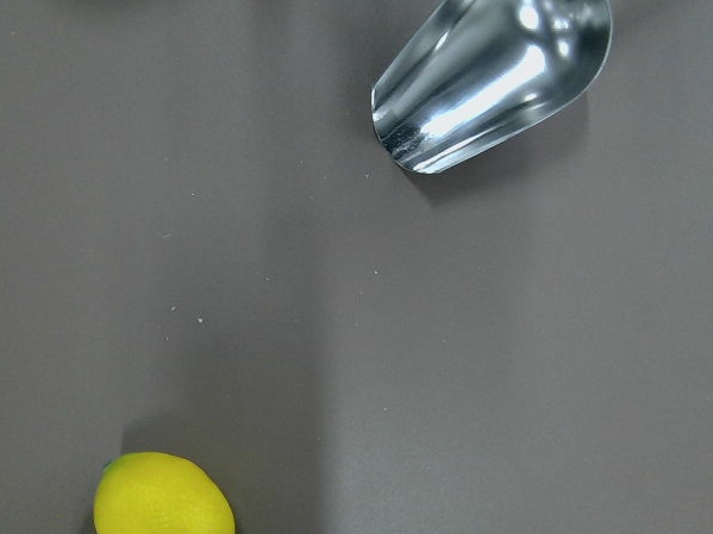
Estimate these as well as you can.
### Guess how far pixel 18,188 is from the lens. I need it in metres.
0.372

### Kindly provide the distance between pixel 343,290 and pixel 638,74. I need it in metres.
0.236

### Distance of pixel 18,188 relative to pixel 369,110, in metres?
0.243

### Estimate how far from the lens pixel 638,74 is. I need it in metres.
0.352

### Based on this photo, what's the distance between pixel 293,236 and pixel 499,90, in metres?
0.157

